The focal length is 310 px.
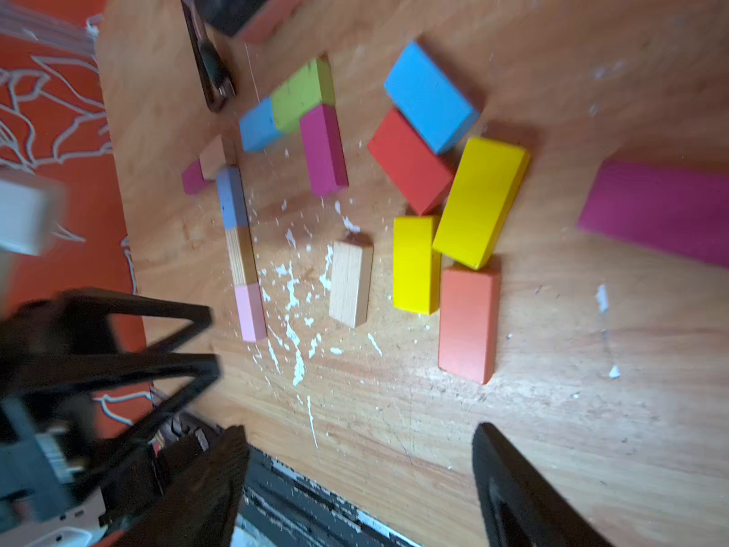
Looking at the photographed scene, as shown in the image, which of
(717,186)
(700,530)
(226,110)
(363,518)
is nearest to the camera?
(717,186)

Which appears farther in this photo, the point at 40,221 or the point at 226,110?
the point at 226,110

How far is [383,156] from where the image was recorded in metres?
0.200

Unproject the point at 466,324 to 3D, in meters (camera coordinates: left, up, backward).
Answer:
(-0.059, -0.028, -0.180)

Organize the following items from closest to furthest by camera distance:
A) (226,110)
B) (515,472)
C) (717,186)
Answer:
(515,472) → (717,186) → (226,110)

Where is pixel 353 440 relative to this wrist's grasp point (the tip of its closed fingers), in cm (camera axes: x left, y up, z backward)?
(1.0, -9.2, -18.4)

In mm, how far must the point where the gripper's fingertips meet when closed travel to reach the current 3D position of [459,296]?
107

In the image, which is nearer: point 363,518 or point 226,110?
point 363,518

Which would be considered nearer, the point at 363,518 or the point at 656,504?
the point at 656,504

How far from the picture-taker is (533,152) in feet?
0.519

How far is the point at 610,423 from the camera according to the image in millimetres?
154

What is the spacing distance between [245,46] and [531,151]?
298mm

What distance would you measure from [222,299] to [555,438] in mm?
387

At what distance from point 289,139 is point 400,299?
177mm

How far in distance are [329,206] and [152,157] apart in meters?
0.435

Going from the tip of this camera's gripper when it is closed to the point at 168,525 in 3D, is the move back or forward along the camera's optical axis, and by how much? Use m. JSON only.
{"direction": "back", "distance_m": 0.035}

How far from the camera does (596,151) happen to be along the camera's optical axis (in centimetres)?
14.2

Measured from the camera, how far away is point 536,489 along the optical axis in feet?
0.227

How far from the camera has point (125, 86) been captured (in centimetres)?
55.0

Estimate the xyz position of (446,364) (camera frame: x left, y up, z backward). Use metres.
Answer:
(-0.051, -0.053, -0.193)

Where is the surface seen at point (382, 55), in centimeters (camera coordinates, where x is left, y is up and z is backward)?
(-1.2, 13.9, -20.6)

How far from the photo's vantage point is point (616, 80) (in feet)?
0.440

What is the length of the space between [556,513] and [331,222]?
0.739 feet

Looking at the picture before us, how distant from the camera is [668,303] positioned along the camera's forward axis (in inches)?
5.29

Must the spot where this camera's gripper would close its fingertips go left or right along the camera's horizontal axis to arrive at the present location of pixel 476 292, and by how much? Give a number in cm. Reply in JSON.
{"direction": "right", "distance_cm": 6.3}

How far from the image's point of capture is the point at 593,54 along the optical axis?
0.138 metres
